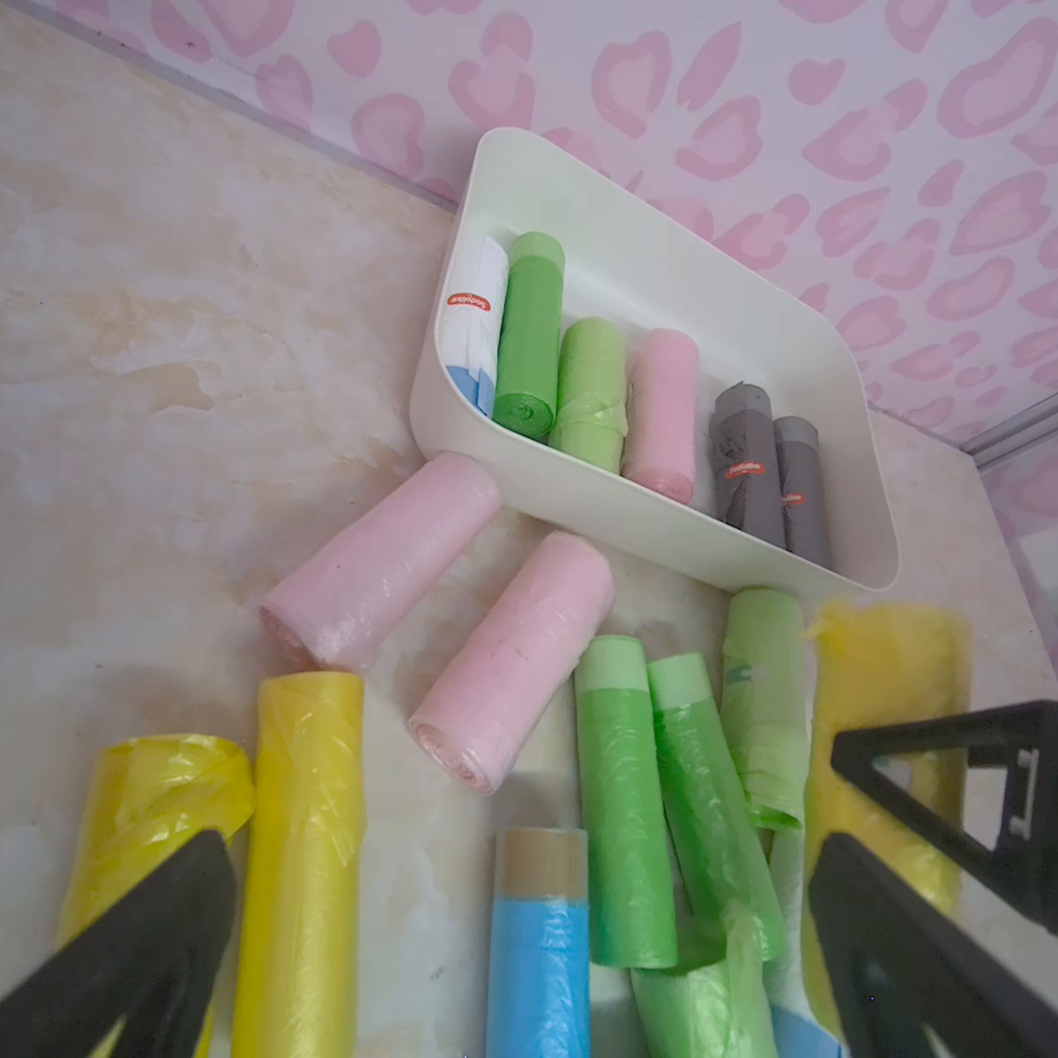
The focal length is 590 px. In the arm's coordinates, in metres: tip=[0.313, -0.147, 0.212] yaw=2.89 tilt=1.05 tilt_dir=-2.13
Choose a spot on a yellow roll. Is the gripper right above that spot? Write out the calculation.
Yellow roll: at (295, 1001)
Going straight down, the gripper lands at: (322, 874)
Gap right in the picture ≈ -0.003 m
Gap up in the picture ≈ -0.035 m
Picture right, in the arm's axes = (cos(yaw), sin(yaw)) = (cos(2.89), sin(2.89)) = (-0.969, 0.249)
Picture up, in the arm's axes = (-sin(yaw), cos(yaw)) = (-0.249, -0.969)
Move = gap right × picture right + gap up × picture up = -0.003 × (-0.969, 0.249) + (-0.035) × (-0.249, -0.969) = (0.012, 0.033) m
Goal = tip + move = (0.313, -0.147) + (0.012, 0.033) = (0.325, -0.114) m
Distance to move = √(0.012² + 0.033²) = 0.035 m
Lined up (within 0.02 m)? 0.035 ≥ 0.02, so no
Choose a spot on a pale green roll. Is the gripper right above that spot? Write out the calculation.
Pale green roll: at (765, 644)
Going straight down, the gripper lands at: (322, 874)
Gap right in the picture ≈ 0.257 m
Gap up in the picture ≈ 0.121 m
Picture right, in the arm's axes = (cos(yaw), sin(yaw)) = (cos(2.89), sin(2.89)) = (-0.969, 0.249)
Picture up, in the arm's axes = (-sin(yaw), cos(yaw)) = (-0.249, -0.969)
Move = gap right × picture right + gap up × picture up = 0.257 × (-0.969, 0.249) + 0.121 × (-0.249, -0.969) = (-0.279, -0.053) m
Goal = tip + move = (0.313, -0.147) + (-0.279, -0.053) = (0.034, -0.200) m
Distance to move = √((-0.279)² + (-0.053)²) = 0.284 m
Lined up (within 0.02 m)? 0.284 ≥ 0.02, so no
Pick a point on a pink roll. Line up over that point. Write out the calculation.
Pink roll: at (472, 725)
Going straight down, the gripper lands at: (322, 874)
Gap right in the picture ≈ 0.055 m
Gap up in the picture ≈ 0.054 m
Picture right, in the arm's axes = (cos(yaw), sin(yaw)) = (cos(2.89), sin(2.89)) = (-0.969, 0.249)
Picture up, in the arm's axes = (-sin(yaw), cos(yaw)) = (-0.249, -0.969)
Move = gap right × picture right + gap up × picture up = 0.055 × (-0.969, 0.249) + 0.054 × (-0.249, -0.969) = (-0.067, -0.039) m
Goal = tip + move = (0.313, -0.147) + (-0.067, -0.039) = (0.246, -0.186) m
Distance to move = √((-0.067)² + (-0.039)²) = 0.078 m
Lined up before the move (within 0.02 m)? 0.078 ≥ 0.02, so no
